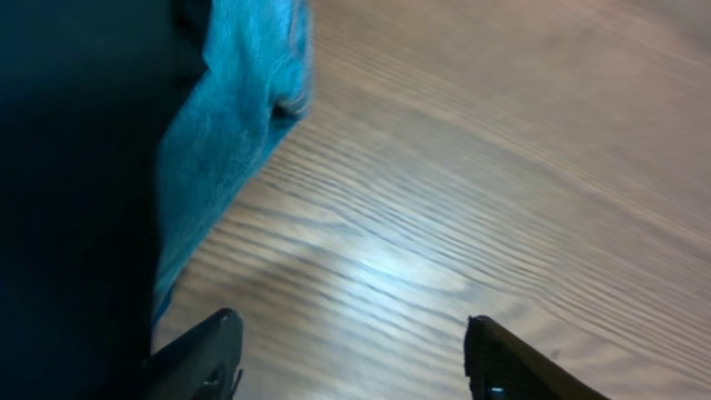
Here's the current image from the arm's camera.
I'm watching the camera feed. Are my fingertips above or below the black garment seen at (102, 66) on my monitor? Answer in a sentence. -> The fingertips appear below the black garment seen at (102, 66) in the camera image.
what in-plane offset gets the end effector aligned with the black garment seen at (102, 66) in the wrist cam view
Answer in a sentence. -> The offset is 133 millimetres to the left and 53 millimetres up.
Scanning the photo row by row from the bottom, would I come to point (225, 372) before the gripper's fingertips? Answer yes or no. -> Yes.
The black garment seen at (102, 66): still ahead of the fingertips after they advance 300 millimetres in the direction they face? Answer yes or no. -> no
